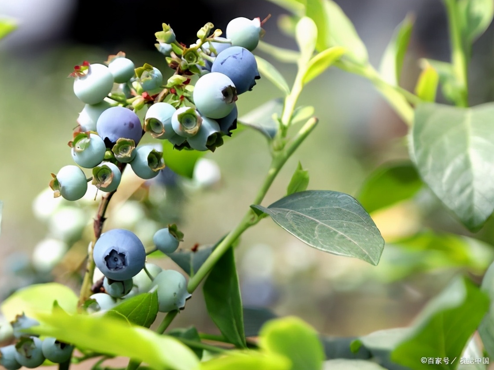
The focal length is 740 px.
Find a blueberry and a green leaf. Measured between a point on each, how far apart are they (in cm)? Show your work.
Blueberry: pixel (119, 254), depth ≈ 20.7 cm
Green leaf: pixel (329, 223), depth ≈ 21.3 cm
Difference in the image plane ≈ 6.0 cm
Depth difference = 21.3 - 20.7 = 0.6 cm
Straight-line distance = √(difference in the image plane² + depth difference²) = √(6.0² + 0.6²) = 6.0 cm
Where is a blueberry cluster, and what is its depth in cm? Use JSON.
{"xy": [158, 105], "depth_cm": 21.1}
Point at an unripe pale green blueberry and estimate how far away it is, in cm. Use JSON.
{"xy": [214, 95], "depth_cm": 20.7}
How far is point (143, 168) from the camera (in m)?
0.212
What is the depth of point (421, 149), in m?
0.268
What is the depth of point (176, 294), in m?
0.221
